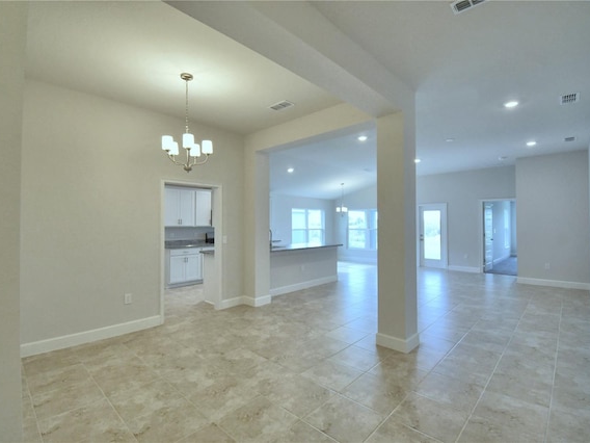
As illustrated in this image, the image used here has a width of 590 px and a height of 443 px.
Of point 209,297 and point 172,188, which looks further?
point 172,188

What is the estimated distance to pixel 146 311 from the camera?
3.97m

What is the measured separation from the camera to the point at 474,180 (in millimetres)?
7977

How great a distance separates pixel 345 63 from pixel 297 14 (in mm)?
550

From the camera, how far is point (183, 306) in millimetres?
5066

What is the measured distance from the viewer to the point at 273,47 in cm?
202

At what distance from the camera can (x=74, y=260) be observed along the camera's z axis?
3.41 m

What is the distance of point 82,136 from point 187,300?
126 inches

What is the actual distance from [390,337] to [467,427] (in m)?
1.26

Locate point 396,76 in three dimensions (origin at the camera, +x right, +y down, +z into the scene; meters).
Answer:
(1.02, -1.45, 2.93)

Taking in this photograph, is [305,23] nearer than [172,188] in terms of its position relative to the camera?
Yes

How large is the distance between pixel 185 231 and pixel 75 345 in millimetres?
4297

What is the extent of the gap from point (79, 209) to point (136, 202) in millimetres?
610

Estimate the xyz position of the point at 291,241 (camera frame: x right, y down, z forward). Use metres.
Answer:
(-0.12, 0.74, 10.74)

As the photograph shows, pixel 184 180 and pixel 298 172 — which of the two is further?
pixel 298 172

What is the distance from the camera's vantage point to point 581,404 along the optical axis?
6.99 ft

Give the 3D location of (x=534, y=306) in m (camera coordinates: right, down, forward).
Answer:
(3.82, 1.35, 4.61)

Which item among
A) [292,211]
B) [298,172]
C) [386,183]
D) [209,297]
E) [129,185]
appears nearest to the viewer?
[386,183]

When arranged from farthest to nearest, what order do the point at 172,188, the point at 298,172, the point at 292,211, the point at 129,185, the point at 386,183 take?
the point at 292,211
the point at 298,172
the point at 172,188
the point at 129,185
the point at 386,183

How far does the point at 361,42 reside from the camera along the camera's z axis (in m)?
2.39

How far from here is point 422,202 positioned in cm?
903

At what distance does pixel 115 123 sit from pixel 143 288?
6.95 feet

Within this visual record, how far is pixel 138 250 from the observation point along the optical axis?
389 centimetres
